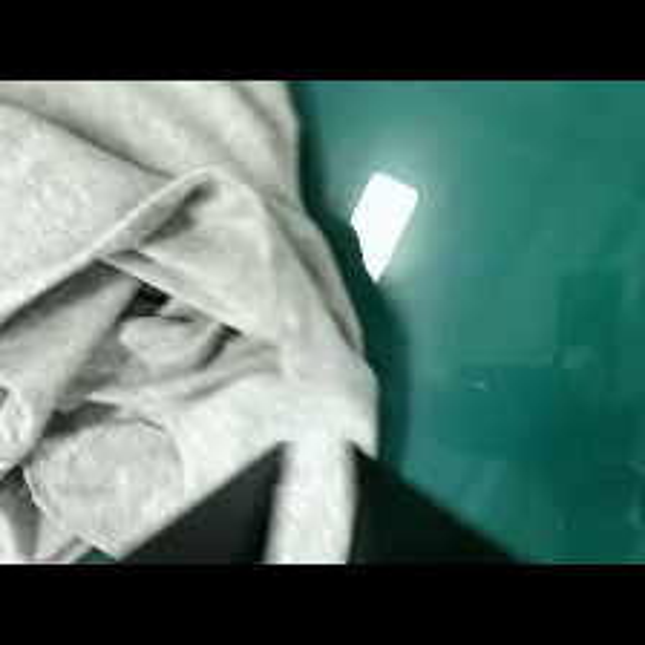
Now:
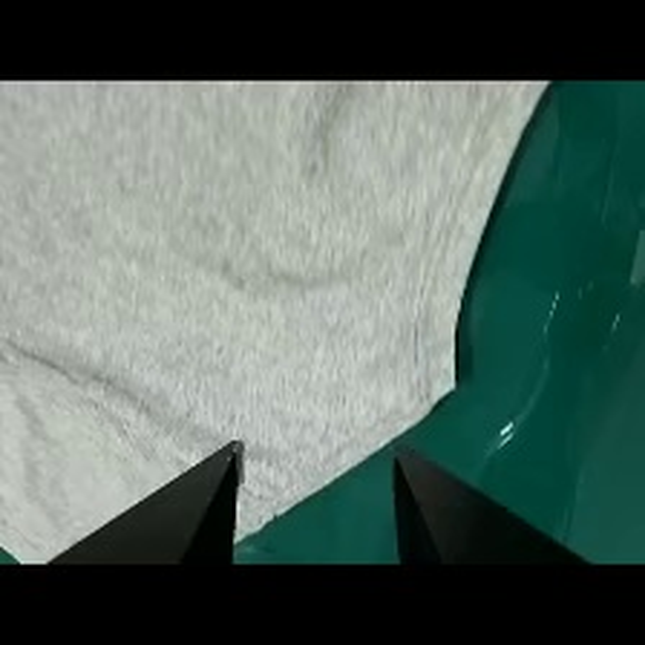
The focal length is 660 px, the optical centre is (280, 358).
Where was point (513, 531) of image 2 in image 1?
on the gripper
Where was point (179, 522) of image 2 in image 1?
on the gripper
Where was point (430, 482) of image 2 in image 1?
on the gripper
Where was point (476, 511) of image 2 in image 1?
on the gripper
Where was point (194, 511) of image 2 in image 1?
on the gripper
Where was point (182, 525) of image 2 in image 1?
on the gripper
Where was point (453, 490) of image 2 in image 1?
on the gripper
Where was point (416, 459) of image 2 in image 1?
on the gripper
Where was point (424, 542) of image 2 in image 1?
on the gripper
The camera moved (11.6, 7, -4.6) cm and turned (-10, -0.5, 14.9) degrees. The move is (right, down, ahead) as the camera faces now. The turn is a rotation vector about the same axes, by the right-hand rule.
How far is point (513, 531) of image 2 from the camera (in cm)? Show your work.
Match in image 1: it moves with the camera, so can't triangulate
Depth ≈ 11.2 cm
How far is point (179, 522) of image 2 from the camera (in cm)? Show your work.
Match in image 1: it moves with the camera, so can't triangulate
Depth ≈ 11.9 cm
